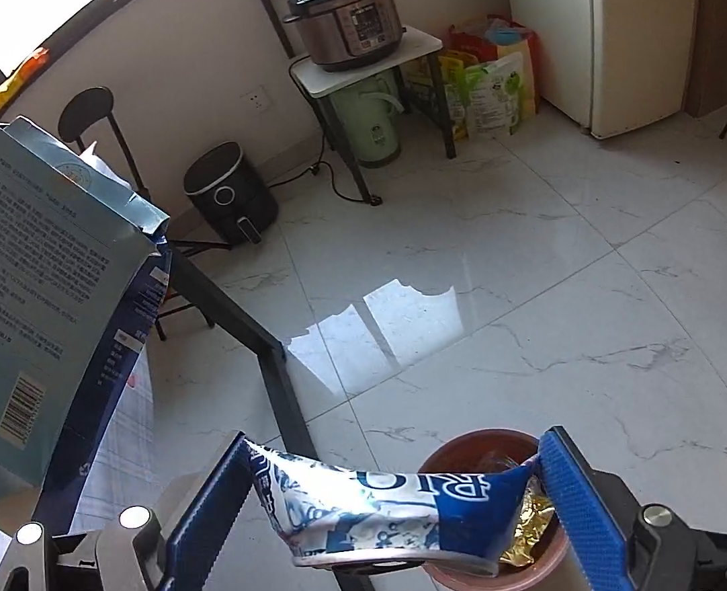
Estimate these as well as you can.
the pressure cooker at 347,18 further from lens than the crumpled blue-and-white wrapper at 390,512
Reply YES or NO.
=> YES
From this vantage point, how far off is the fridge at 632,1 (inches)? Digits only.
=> 29.1
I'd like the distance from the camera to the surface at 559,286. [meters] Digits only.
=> 0.941
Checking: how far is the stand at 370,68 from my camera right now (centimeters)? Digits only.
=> 97.2
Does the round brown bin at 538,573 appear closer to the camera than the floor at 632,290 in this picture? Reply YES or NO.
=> YES
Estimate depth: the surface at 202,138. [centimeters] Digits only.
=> 133.0
